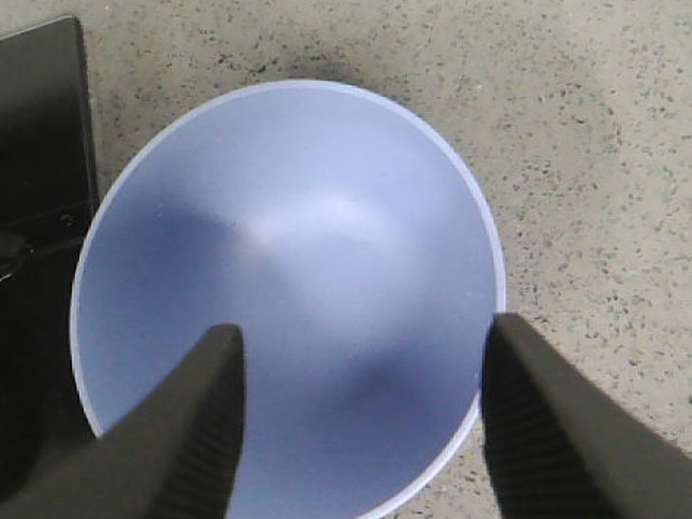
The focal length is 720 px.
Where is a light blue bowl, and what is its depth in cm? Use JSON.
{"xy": [298, 212], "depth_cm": 31.3}
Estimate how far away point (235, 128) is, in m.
0.28
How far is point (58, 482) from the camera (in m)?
0.07
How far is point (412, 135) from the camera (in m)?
0.26
